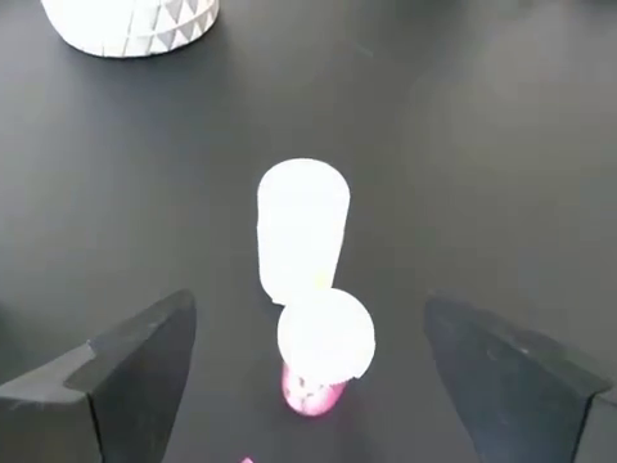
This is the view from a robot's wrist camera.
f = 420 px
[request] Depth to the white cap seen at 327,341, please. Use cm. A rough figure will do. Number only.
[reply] 11
